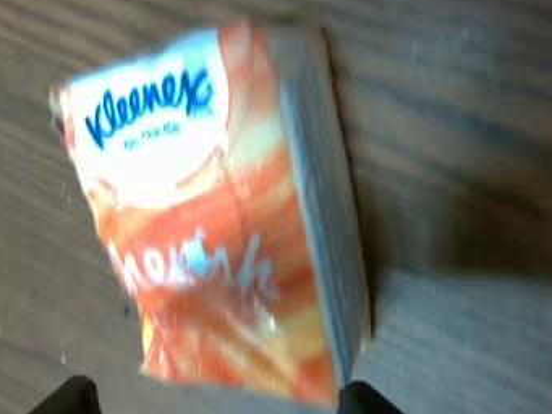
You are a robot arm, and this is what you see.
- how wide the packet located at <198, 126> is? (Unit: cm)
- 5.0 cm
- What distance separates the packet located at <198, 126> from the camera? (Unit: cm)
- 9.0 cm
